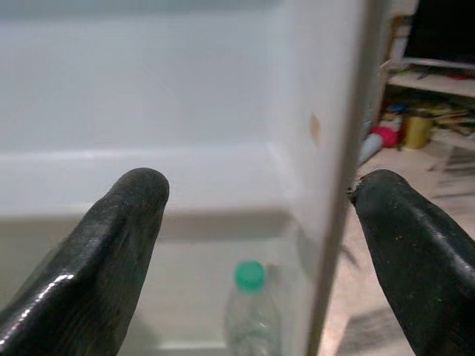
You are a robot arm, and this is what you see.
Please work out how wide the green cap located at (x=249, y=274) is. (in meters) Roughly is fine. 0.03 m
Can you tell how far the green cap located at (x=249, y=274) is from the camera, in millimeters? 269 mm
